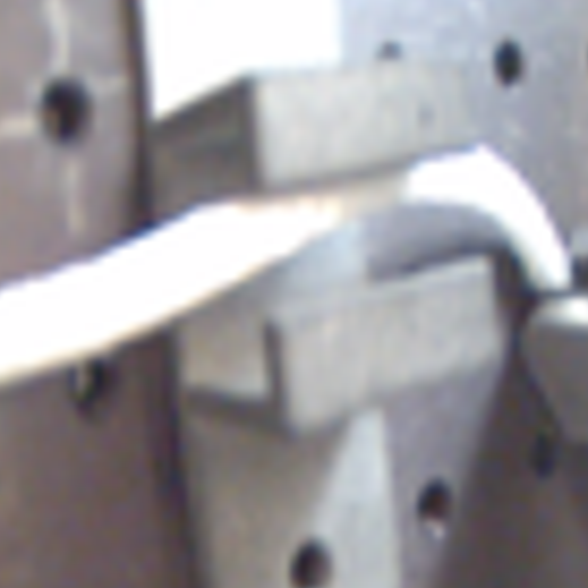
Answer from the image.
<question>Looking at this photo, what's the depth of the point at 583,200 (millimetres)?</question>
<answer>152</answer>
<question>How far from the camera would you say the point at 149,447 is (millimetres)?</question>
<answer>110</answer>
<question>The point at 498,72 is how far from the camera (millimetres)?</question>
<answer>149</answer>
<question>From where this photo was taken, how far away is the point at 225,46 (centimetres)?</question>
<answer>11.3</answer>
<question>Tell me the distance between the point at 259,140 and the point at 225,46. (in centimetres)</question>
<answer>2.9</answer>
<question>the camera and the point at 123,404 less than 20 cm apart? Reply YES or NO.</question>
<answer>YES.</answer>
